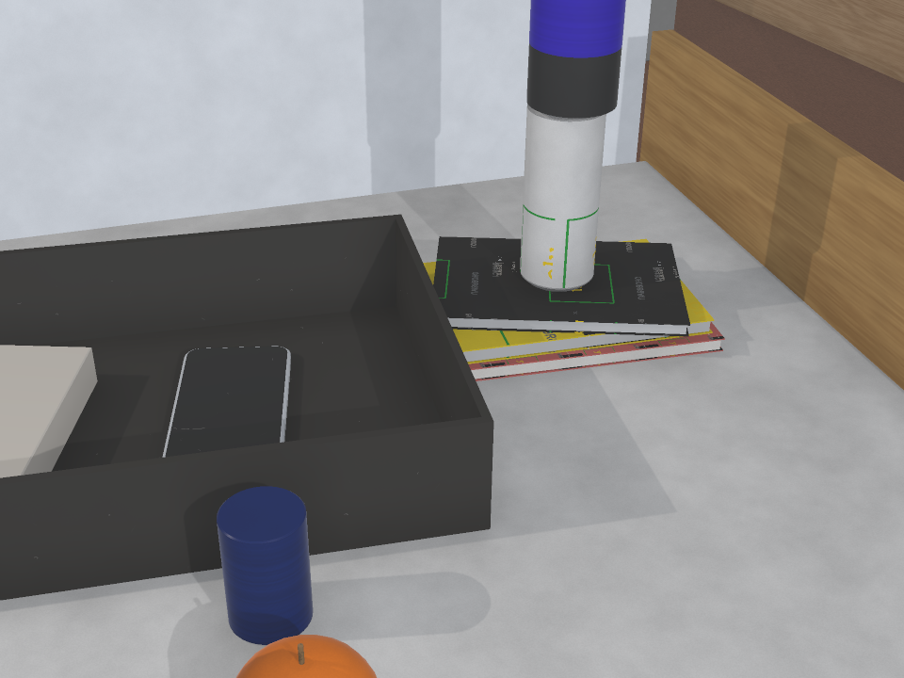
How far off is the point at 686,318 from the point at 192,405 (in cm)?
33.5

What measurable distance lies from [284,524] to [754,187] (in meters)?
0.533

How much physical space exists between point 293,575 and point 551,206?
34.0cm

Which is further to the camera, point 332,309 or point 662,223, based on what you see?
point 662,223

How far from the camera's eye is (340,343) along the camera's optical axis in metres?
0.857

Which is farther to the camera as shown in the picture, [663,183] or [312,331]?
[663,183]

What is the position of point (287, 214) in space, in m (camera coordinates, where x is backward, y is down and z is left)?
(-1.039, -0.106, 0.140)

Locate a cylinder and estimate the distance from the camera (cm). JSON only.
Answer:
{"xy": [266, 564], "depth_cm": 58.8}

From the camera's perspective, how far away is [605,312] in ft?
2.759

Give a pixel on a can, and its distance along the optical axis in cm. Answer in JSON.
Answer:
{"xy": [560, 200], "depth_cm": 82.3}

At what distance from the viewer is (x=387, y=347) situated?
85.3 cm

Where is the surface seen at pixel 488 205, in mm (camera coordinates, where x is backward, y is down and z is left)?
(-1057, -115, -31)

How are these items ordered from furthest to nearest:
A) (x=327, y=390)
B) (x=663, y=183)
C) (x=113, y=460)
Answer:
(x=663, y=183), (x=327, y=390), (x=113, y=460)

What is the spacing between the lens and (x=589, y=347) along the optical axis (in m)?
0.840

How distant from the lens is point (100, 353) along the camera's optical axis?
0.843m

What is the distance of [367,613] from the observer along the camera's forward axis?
63.6cm

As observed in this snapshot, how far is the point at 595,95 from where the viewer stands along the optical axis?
0.780 meters

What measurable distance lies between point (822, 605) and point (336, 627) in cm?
25.5

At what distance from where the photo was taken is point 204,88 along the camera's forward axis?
1041mm
